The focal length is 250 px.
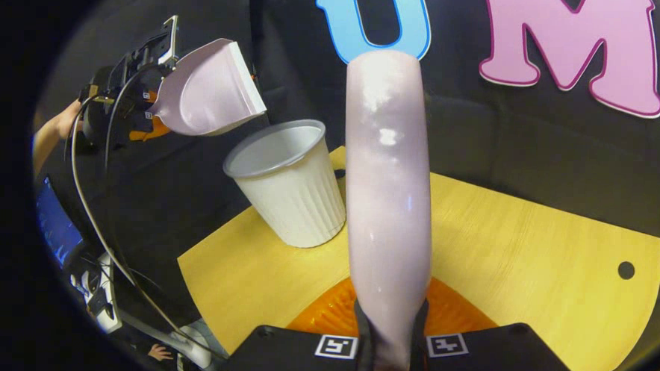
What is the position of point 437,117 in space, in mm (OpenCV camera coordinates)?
(210, -155, 426)

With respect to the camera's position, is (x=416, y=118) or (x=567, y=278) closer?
(x=416, y=118)

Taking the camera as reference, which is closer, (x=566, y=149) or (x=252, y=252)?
(x=566, y=149)

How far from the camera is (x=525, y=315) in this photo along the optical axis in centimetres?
20.4

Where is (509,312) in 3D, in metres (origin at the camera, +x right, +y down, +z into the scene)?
(0.236, 0.215, 0.222)

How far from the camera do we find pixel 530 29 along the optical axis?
180 mm

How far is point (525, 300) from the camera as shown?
222 millimetres

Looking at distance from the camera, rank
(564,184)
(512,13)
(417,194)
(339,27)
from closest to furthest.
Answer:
1. (417,194)
2. (512,13)
3. (564,184)
4. (339,27)

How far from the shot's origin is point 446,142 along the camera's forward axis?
44.7 cm

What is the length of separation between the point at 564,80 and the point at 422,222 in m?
0.366

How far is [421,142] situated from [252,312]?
0.411m

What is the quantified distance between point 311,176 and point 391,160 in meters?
0.262

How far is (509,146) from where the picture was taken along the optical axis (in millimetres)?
340

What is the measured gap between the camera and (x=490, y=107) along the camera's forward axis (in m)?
0.327

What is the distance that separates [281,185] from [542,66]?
448 mm

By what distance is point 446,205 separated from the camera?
1.402ft

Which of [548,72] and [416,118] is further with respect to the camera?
[548,72]

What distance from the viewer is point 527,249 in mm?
283

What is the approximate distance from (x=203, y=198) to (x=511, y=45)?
928 millimetres

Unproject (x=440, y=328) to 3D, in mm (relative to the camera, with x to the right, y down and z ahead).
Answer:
(40, 67, 74)

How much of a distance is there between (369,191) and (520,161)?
16.08 inches

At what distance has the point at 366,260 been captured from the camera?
0.331 ft

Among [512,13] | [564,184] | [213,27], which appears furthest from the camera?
[213,27]
